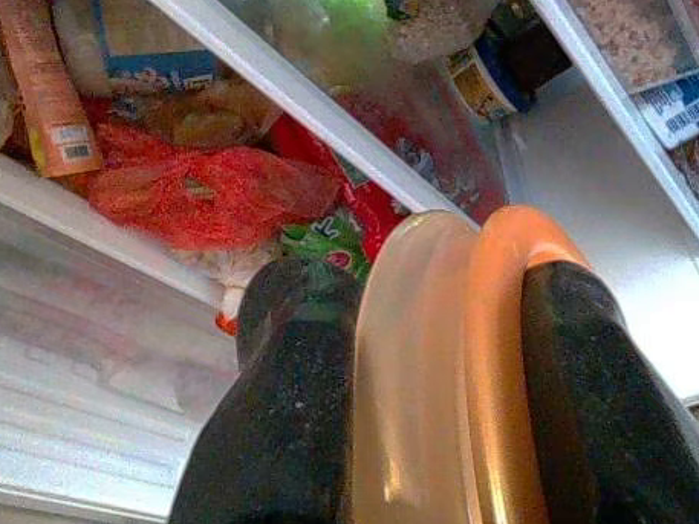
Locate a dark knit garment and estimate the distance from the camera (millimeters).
Can't see any dark knit garment

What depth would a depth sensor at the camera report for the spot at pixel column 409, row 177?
Around 437 millimetres

